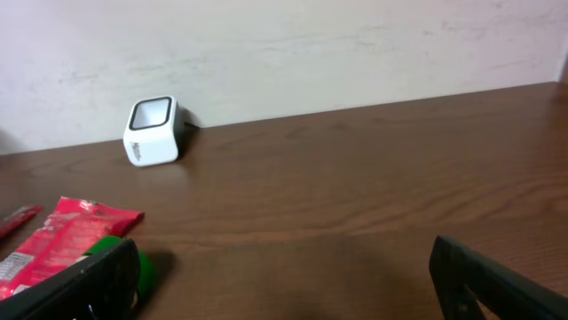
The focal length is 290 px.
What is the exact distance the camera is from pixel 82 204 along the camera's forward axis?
14.64 inches

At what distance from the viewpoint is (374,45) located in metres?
0.54

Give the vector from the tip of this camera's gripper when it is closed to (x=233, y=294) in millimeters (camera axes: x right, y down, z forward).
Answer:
(-45, 93, 176)

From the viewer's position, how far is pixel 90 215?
0.35m

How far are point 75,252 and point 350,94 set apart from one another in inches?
20.20

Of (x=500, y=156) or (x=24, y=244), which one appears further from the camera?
(x=500, y=156)

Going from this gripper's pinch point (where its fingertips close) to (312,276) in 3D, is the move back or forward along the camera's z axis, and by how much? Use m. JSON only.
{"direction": "forward", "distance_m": 0.180}

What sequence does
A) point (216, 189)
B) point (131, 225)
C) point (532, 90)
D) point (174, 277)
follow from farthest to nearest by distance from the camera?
point (532, 90) → point (216, 189) → point (131, 225) → point (174, 277)

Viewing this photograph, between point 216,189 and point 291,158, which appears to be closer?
point 216,189

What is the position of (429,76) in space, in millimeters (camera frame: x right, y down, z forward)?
(294, -165, 570)

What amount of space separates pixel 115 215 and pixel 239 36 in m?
0.36

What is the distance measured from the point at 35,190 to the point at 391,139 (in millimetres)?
616

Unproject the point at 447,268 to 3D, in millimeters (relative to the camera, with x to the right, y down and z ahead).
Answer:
(51, 34, 87)

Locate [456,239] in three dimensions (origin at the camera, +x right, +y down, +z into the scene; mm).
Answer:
(176, 81, 287)

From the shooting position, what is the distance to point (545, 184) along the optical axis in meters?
0.33

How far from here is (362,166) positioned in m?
0.42

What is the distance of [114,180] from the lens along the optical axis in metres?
0.49

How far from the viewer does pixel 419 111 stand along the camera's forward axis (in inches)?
21.36

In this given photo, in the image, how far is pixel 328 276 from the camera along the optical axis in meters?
0.27

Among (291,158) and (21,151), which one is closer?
(291,158)

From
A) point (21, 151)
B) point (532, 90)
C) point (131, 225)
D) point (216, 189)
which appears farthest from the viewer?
point (21, 151)

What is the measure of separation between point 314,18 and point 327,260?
1.378 feet

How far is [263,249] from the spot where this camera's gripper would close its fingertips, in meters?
0.23

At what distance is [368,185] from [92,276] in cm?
34.9

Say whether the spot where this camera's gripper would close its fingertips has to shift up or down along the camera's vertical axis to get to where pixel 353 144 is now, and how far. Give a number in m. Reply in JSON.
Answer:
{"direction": "up", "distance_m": 0.058}

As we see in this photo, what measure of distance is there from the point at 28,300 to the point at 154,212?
36.5 cm

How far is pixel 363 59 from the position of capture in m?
0.55
